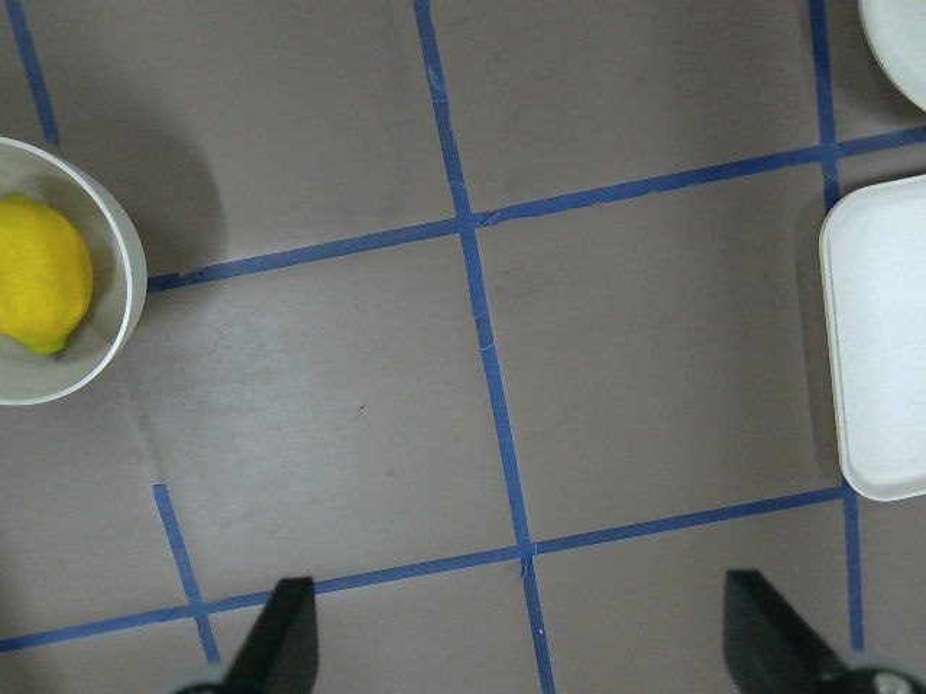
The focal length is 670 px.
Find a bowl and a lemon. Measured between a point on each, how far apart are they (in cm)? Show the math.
Bowl: at (34, 379), depth ≈ 41.0 cm
Lemon: at (47, 271), depth ≈ 38.9 cm
Gap in the image plane ≈ 6.7 cm
Depth gap = 41.0 - 38.9 = 2.1 cm
Distance = √(gap in the image plane² + depth gap²) = √(6.7² + 2.1²) = 7.0 cm
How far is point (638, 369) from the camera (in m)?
0.463
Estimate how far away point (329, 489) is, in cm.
48.0
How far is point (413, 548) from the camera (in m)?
0.492
